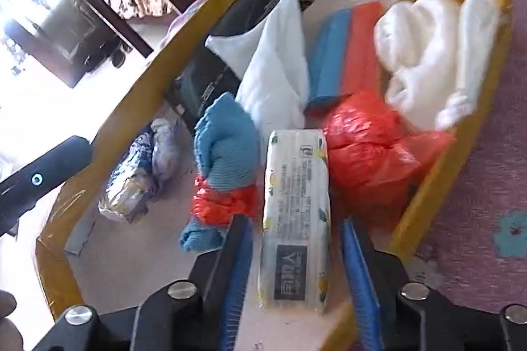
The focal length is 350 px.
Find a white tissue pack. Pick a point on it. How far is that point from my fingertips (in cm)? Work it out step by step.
Where the fingertips would meet: pixel (297, 229), depth ≈ 12.9 cm
White tissue pack: pixel (294, 221), depth ≈ 11.8 cm
Forward = object depth - fingertip depth = 11.8 - 12.9 = -1.1 cm
Right of the fingertips ≈ -0.1 cm
Down from the fingertips ≈ -0.6 cm
Total distance = sqrt(forward^2 + right^2 + down^2) = sqrt((-1.1)^2 + (-0.1)^2 + (-0.6)^2) = 1.3 cm
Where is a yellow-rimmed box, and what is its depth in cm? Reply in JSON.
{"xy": [464, 132], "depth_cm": 13.2}
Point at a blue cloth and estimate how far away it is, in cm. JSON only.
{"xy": [223, 147], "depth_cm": 17.1}
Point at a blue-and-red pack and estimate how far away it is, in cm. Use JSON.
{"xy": [346, 59], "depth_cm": 20.1}
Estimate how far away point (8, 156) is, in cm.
228.3
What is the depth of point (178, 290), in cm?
7.5
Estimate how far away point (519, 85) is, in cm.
16.4
